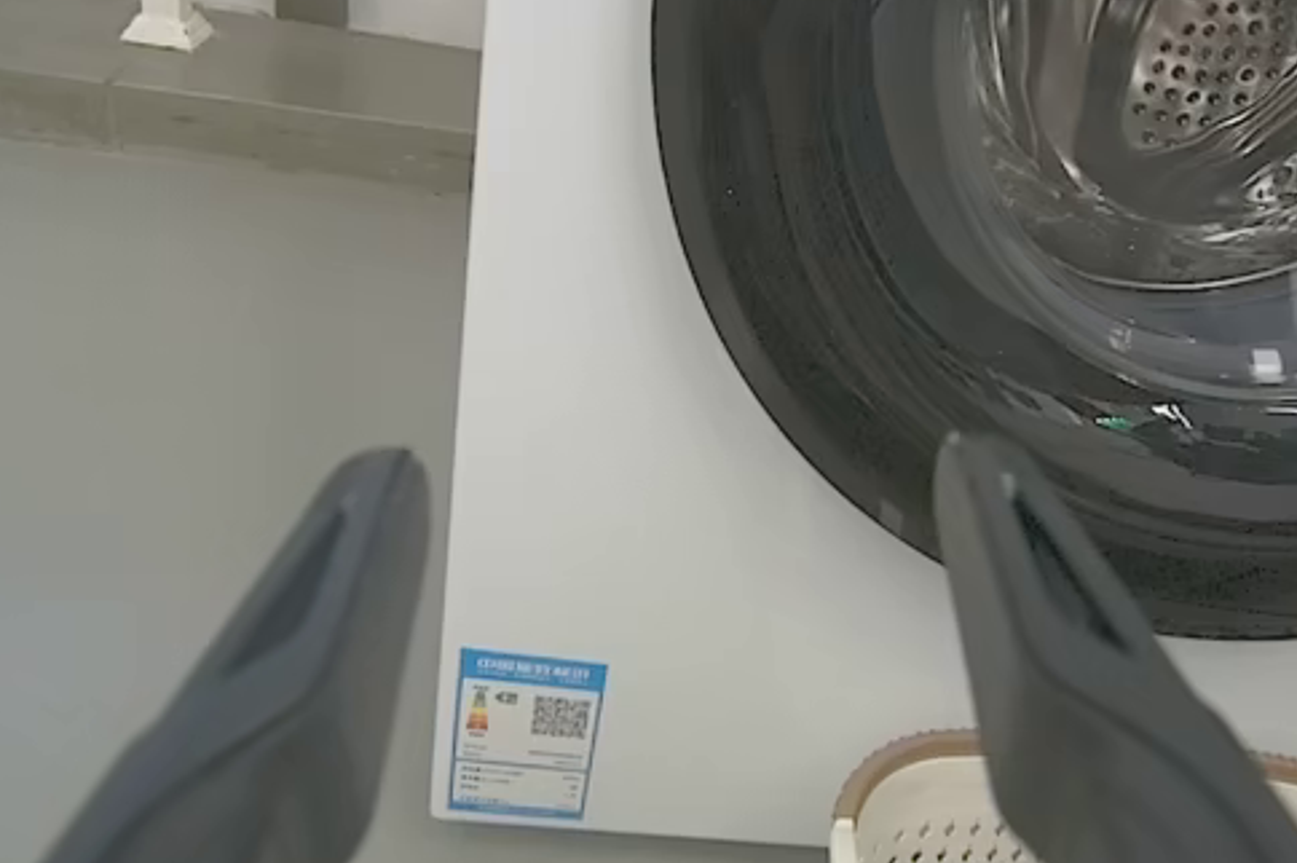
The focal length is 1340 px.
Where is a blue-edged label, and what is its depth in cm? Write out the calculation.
Location: (526, 716)
Edges: (454, 728), (592, 744)
Span in pixels = √((592 − 454)² + (744 − 728)²) = 139 px
Physical span ≈ 6.0 cm
Distance from the camera = focal length × physical span / span in pixels = 1340 × 6.0 / 139 = 57.8 cm
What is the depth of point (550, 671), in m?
0.558
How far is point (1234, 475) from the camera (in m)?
0.490
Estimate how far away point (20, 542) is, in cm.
75.1
